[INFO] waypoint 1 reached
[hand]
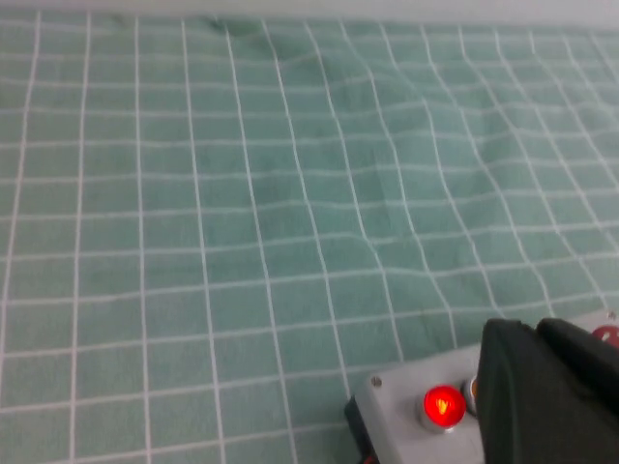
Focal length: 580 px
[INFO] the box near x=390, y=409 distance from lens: 35.9 cm
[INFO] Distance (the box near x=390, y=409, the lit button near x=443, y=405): 3.2 cm
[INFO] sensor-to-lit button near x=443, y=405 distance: 34.7 cm
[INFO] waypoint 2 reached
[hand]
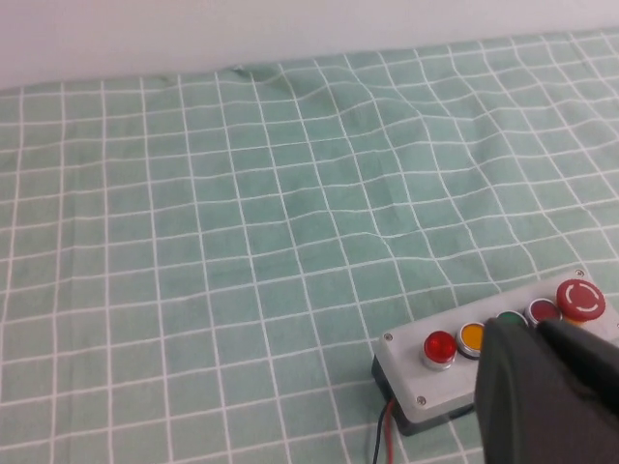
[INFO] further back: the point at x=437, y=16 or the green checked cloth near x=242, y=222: the point at x=437, y=16
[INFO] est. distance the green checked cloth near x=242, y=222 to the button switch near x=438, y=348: 26.5 cm
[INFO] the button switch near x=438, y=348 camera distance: 45.7 cm
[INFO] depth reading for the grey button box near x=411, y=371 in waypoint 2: 46.3 cm
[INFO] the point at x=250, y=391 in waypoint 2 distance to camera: 52.0 cm
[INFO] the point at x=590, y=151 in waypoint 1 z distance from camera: 60.9 cm
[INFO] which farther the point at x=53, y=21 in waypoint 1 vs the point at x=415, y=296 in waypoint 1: the point at x=53, y=21 in waypoint 1
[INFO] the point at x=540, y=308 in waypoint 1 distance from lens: 48.8 cm
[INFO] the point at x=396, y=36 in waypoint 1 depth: 67.2 cm
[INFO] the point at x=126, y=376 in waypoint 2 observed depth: 52.7 cm
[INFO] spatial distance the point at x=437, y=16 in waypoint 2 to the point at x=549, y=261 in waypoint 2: 37.3 cm
